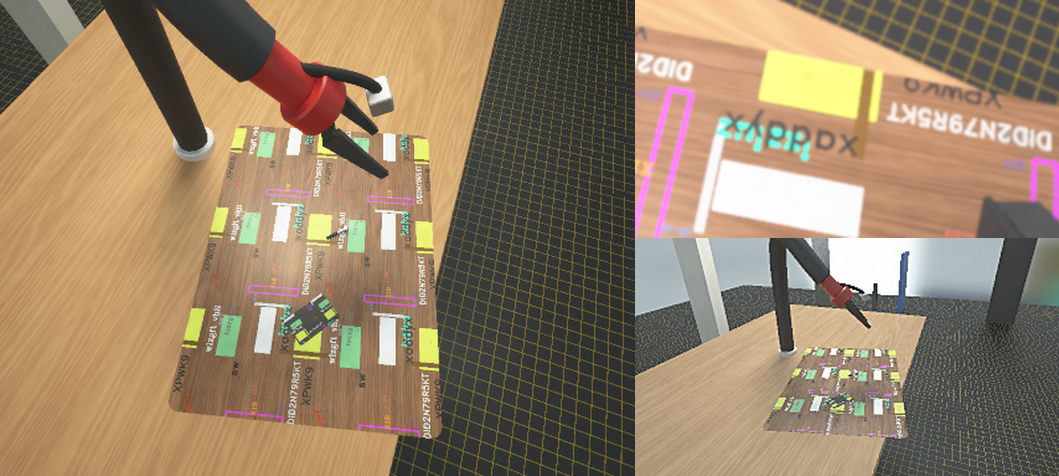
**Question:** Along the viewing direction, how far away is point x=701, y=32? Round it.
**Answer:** 32 centimetres.

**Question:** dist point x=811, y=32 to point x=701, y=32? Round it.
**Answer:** The distance is about 7 centimetres.

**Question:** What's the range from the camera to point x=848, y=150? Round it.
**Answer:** Point x=848, y=150 sits about 32 centimetres away.

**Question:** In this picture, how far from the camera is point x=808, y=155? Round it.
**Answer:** It's about 31 centimetres away.

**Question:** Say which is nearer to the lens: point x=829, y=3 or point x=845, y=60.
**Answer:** The nearer one is point x=845, y=60.

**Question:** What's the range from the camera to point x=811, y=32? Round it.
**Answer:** 34 centimetres or so.

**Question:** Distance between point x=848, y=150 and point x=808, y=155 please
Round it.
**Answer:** It comes to 2 centimetres.

